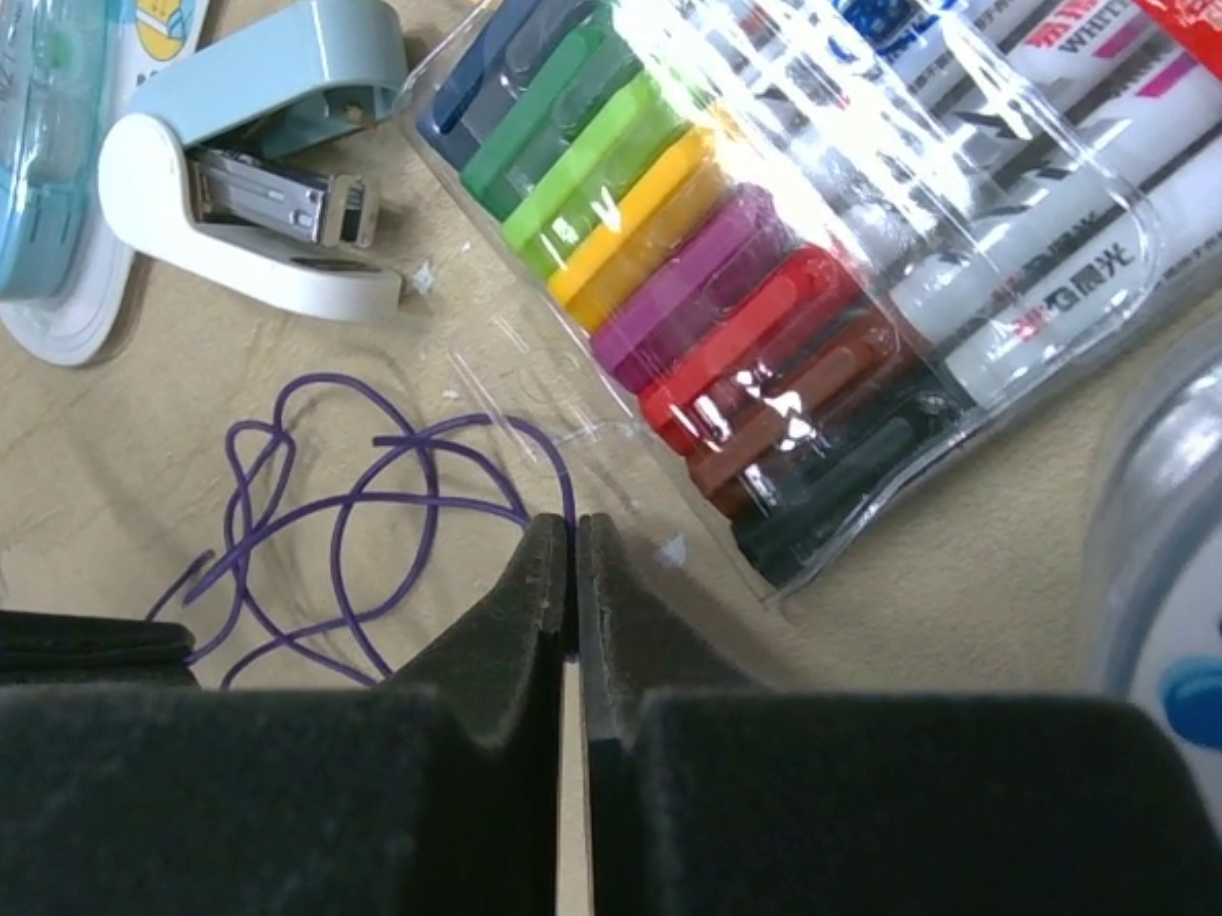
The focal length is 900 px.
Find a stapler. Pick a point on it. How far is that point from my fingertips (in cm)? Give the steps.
Where the fingertips would meet: at (571, 529), depth ≈ 15.0 cm
Stapler: at (290, 85), depth ≈ 15.1 cm
Ahead = object depth - fingertip depth = 15.1 - 15.0 = 0.1 cm
Right of the fingertips ≈ -4.8 cm
Down from the fingertips ≈ -7.5 cm
Distance = √(ahead² + right² + down²) = √(0.1² + (-4.8)² + (-7.5)²) = 8.9 cm
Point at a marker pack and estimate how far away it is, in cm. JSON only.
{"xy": [857, 165], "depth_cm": 11.8}
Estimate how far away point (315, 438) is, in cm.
19.5
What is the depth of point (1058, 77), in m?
0.105
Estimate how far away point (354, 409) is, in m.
0.187
